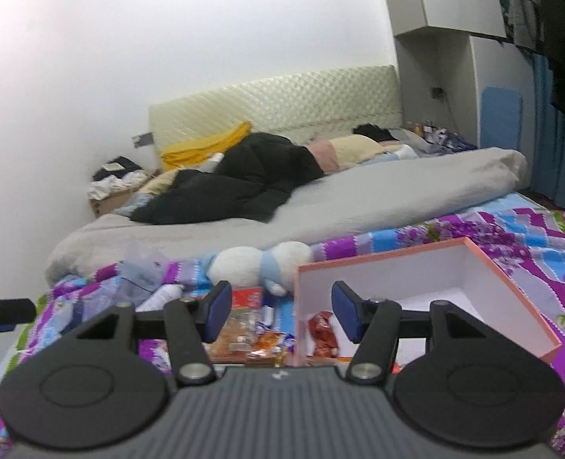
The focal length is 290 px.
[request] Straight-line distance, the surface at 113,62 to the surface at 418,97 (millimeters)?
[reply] Roughly 2382 mm in a straight line.
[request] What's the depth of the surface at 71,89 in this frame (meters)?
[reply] It's about 1.478 m away.
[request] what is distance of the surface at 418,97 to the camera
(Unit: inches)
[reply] The surface at 418,97 sits about 74.6 in away.
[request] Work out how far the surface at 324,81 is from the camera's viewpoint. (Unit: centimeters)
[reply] Its depth is about 181.3 cm.
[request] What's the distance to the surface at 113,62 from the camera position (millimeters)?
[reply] I'd estimate 1710 mm.
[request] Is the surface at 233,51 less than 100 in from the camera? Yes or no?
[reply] yes
